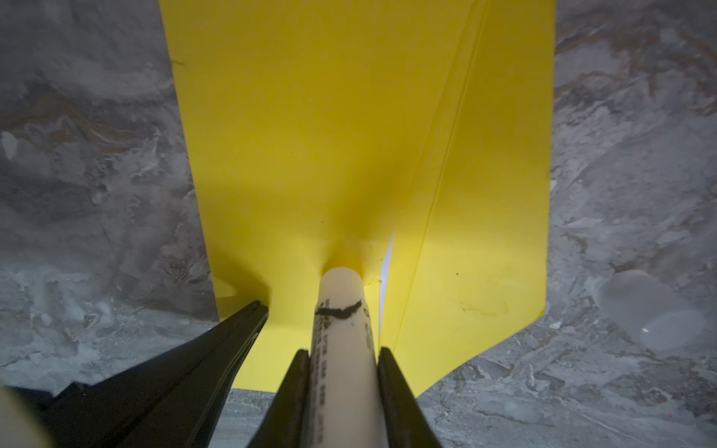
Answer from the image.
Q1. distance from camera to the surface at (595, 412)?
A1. 18.0 cm

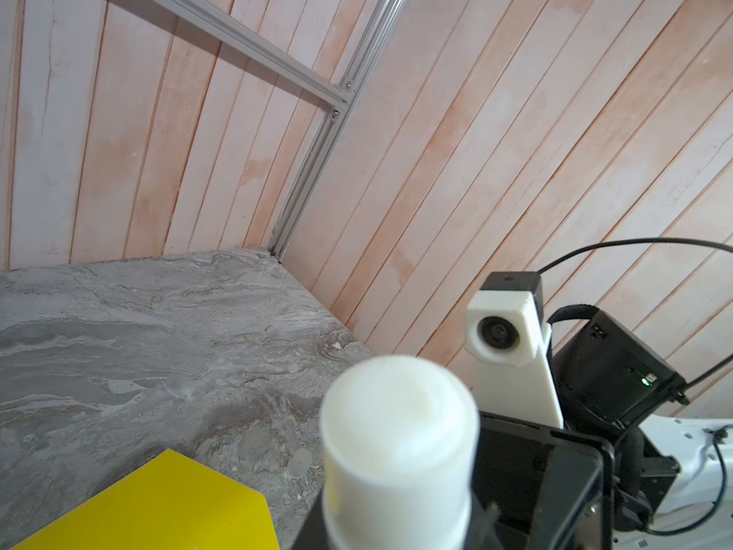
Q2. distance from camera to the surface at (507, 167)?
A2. 64.3 cm

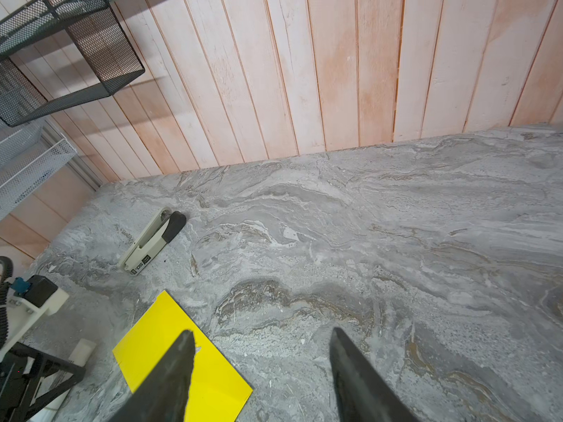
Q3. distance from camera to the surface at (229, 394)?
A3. 28.1 cm

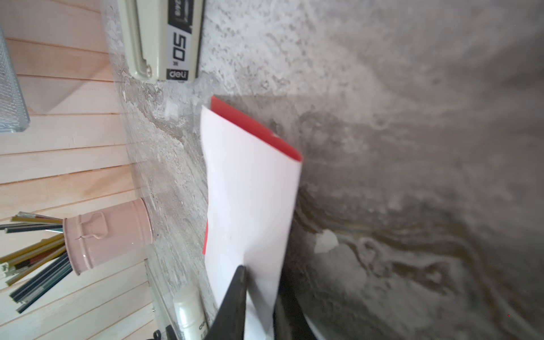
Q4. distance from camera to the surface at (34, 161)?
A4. 38.5 cm

